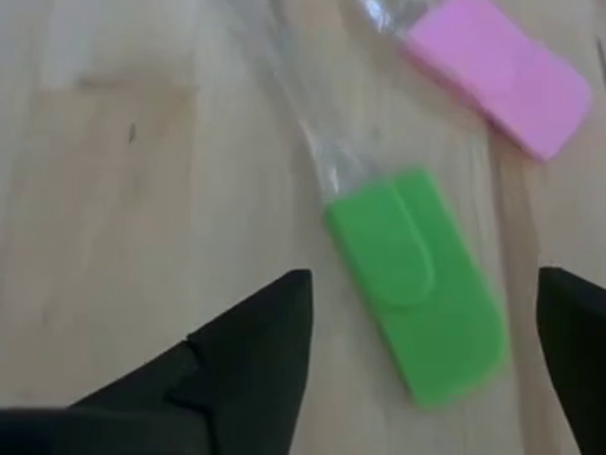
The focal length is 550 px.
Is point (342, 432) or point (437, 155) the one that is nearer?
point (342, 432)

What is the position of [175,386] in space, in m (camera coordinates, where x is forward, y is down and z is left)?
(0.066, 0.018, 0.014)

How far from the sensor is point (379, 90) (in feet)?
0.56

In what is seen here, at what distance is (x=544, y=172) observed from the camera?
162 mm

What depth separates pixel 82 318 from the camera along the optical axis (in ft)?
0.49

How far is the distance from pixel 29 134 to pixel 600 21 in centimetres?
18.5

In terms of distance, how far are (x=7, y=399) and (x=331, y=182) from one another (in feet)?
0.32

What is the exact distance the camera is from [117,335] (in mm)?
148

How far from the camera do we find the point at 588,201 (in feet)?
0.52

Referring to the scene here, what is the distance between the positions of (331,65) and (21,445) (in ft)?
0.49

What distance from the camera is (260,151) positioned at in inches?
6.41

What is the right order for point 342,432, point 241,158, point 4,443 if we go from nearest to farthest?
point 4,443 < point 342,432 < point 241,158

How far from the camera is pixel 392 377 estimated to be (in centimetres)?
14.5

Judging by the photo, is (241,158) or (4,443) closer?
(4,443)

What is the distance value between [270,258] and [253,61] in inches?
2.43

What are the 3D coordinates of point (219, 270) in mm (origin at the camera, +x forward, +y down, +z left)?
(153, 11, 21)

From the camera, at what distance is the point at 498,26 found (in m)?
0.17
